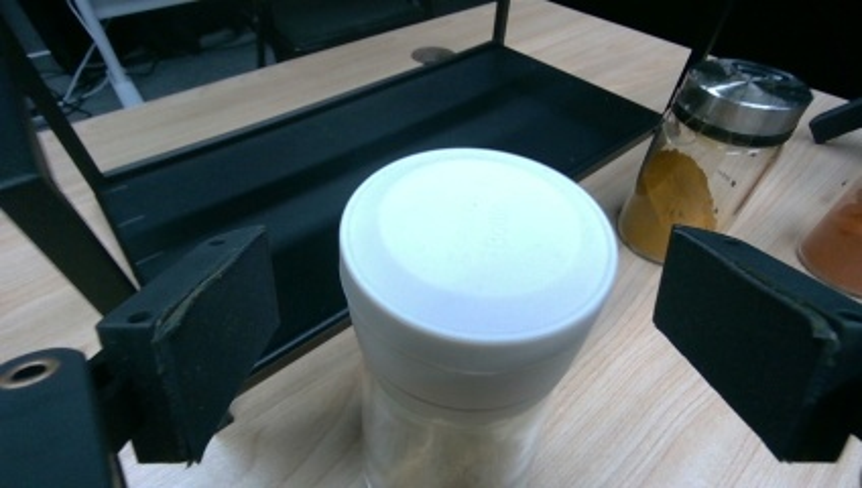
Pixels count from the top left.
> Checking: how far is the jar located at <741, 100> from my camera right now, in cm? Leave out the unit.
21.0
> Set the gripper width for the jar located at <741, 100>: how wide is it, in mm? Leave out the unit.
58
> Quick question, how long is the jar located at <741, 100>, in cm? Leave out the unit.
11.7
